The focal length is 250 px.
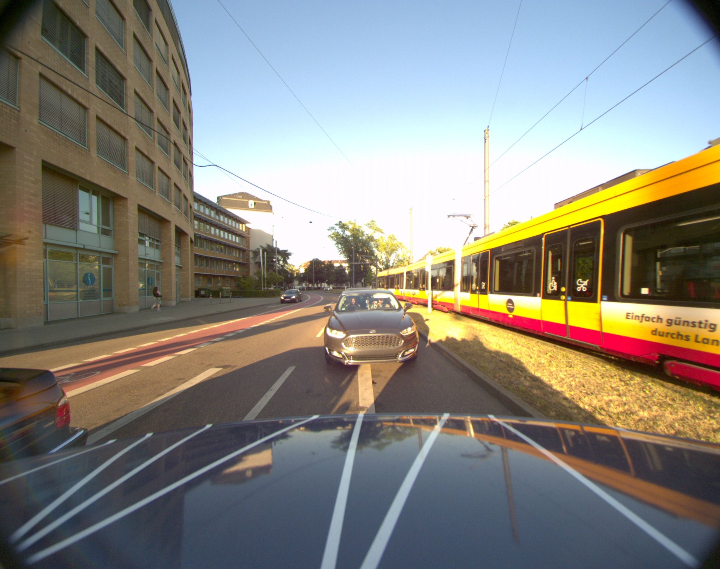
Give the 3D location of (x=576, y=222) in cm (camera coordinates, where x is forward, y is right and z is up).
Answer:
(511, 435, 130)

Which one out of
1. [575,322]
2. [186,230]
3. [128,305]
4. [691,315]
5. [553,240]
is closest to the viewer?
[691,315]

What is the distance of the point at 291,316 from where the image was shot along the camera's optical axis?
15.2m

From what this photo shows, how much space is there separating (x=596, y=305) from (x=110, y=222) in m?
21.6

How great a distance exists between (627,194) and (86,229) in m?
23.1

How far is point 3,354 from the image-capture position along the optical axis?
22.3ft

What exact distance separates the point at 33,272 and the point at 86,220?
6622 millimetres

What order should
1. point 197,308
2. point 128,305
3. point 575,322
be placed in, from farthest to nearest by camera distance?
point 197,308 > point 128,305 > point 575,322

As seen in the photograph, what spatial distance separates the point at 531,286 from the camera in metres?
6.47

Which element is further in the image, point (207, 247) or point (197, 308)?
point (207, 247)

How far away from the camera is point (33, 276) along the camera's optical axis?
32.8 ft

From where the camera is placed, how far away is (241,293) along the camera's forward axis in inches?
1384

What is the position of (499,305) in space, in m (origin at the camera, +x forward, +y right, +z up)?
(7.95, 4.34, -0.56)

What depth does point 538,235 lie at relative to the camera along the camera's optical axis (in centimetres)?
625

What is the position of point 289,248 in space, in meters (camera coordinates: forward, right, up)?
(60.08, -17.18, 9.24)

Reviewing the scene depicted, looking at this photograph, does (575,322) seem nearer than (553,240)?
Yes

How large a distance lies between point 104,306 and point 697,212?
71.3ft

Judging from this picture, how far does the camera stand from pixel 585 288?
483 centimetres

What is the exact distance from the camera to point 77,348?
7.85 metres

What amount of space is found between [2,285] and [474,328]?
1764 cm

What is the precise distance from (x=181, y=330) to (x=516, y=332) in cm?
1286

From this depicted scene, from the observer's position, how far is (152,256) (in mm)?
18857

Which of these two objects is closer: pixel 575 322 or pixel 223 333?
pixel 575 322
